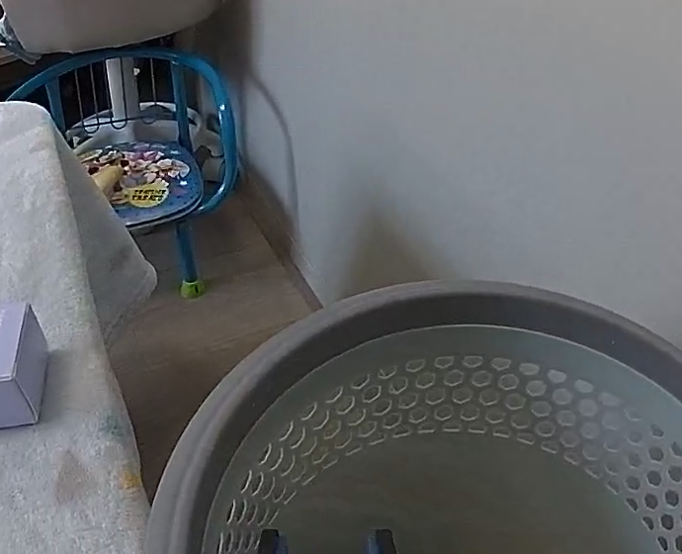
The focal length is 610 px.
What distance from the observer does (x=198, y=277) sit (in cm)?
94.2

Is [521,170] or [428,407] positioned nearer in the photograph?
[428,407]

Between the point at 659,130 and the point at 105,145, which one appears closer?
the point at 659,130

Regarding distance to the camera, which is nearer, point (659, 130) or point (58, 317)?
point (58, 317)

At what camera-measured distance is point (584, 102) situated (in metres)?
0.373

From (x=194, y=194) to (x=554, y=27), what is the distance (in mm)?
615

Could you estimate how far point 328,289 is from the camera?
90.6cm

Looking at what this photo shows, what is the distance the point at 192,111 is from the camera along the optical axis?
1.155 m

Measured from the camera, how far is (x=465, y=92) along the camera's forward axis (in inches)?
19.40

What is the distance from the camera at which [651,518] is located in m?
0.272

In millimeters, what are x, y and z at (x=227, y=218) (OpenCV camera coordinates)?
(-209, -114, 1128)

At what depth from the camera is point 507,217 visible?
18.95 inches

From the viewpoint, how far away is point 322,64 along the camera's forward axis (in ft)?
2.398

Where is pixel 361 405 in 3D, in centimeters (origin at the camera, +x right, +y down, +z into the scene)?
(0.9, 5.9, 27.7)

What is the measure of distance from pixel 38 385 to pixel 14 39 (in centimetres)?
84.9

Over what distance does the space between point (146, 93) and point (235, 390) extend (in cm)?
106.7

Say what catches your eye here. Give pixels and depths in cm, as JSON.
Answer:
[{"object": "grey trash basket", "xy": [419, 323], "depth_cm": 26.7}, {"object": "white wall", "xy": [665, 85], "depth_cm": 30.9}]

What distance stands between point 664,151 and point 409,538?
28.6cm
